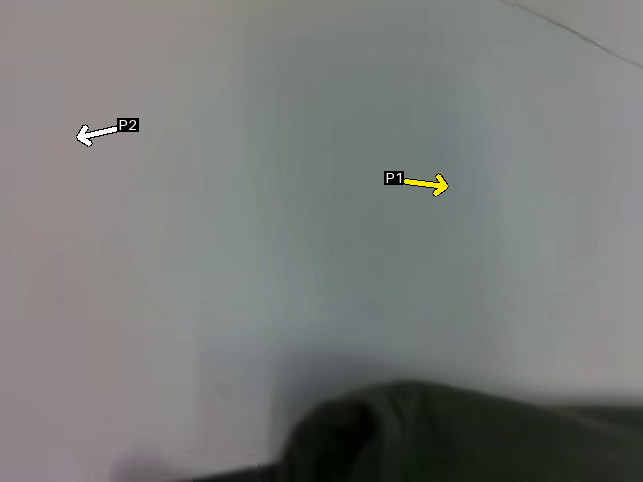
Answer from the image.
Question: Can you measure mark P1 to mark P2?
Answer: roughly 158 mm

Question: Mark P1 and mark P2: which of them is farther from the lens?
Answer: Mark P1.

